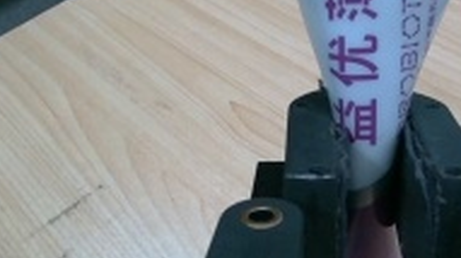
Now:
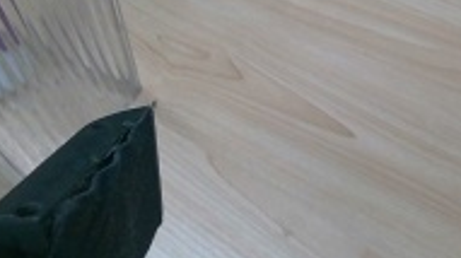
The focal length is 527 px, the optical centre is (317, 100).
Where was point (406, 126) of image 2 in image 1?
out of view
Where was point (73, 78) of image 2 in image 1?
out of view
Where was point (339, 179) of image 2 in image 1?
out of view
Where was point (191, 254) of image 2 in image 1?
out of view
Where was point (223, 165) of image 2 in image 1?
out of view
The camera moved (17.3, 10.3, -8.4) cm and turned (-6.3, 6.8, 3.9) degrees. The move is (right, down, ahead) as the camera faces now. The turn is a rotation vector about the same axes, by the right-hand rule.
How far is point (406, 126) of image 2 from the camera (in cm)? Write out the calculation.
Same point in image 1: out of view, so can't triangulate
Depth by eye ≈ 28.1 cm
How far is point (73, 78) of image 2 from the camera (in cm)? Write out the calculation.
Same point in image 1: out of view, so can't triangulate
Depth by eye ≈ 23.2 cm
